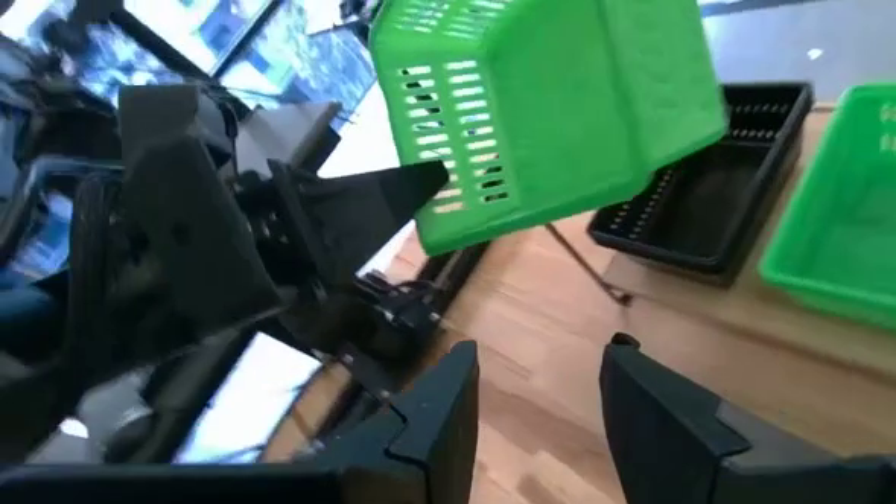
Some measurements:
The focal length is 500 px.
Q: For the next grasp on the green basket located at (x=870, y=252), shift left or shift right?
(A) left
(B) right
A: (B) right
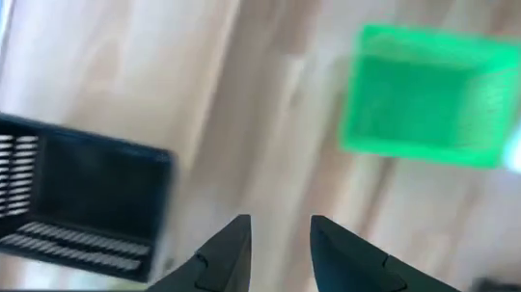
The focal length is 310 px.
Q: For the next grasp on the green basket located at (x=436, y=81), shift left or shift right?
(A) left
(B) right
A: (B) right
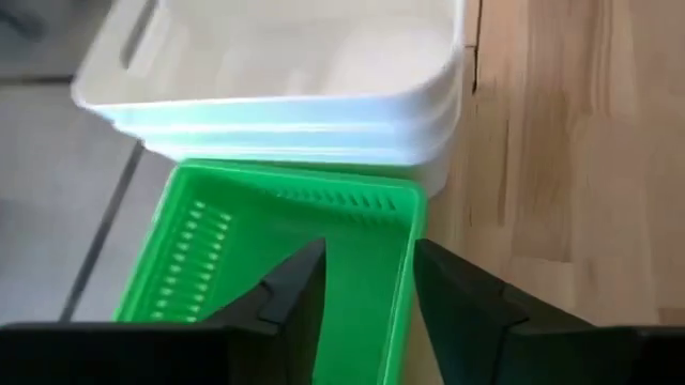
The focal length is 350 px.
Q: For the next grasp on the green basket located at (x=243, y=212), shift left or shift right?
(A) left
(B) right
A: (A) left
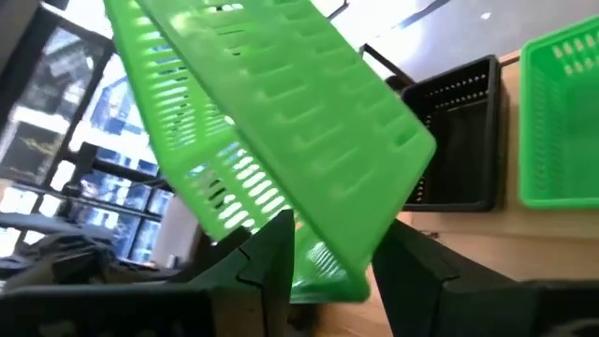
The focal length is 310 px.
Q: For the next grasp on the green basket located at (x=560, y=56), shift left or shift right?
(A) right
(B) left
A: (A) right
